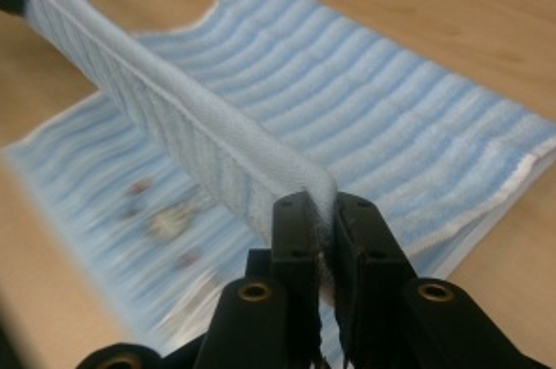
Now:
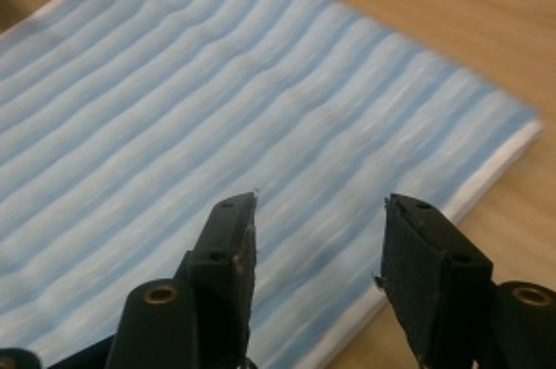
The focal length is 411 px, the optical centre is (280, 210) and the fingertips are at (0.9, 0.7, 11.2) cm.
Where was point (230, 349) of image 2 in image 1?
[308, 346]
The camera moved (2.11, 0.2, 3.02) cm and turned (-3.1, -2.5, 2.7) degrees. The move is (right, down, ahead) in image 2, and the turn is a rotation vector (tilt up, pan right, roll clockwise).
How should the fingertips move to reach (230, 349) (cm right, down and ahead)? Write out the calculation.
In image 1: (308, 346)
Lens distortion: small
With the camera's turn undone = (308, 346) rotated by (3.1, 2.5, -2.7) degrees = (331, 320)
Parallax in x = 331 - 230 = 101 px
Pixels from centre = 331 - 280 = 51 px
Depth = (focal length * move right - pixels from centre * move ahead) / parallax = (411 * 2.11 - 51 * 3.02) / 101 = (867.21 - 154.02) / 101 = 713.19 / 101 = 7.1 cm
Right of the camera = (x - centre x) * depth / focal length = (230 - 280) * 7.1 / 411 = -0.9 cm
Down from the camera = (y - centre y) * depth / focal length = (349 - 210) * 7.1 / 411 = 2.4 cm
Offset = (right, down, depth) - fingertips = (-0.9, 2.4, 7.1) - (0.9, 0.7, 11.2) = (-1.8, 1.7, -4.1) cm
Between the fingers? maybe
